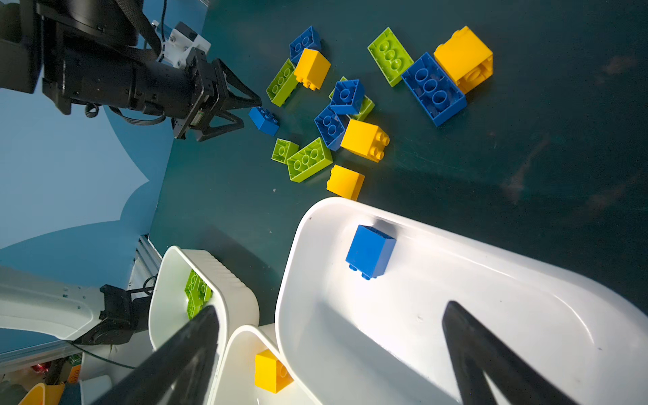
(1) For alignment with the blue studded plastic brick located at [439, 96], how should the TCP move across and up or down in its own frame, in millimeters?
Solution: 114 to the right and 62 up
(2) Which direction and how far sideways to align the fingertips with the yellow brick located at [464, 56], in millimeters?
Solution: 125 to the right
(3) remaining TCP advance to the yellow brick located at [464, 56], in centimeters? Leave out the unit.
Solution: 16.5
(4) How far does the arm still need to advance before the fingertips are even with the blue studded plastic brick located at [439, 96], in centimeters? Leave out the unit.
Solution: 17.5
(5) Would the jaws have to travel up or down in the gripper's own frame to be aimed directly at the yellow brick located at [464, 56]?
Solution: up
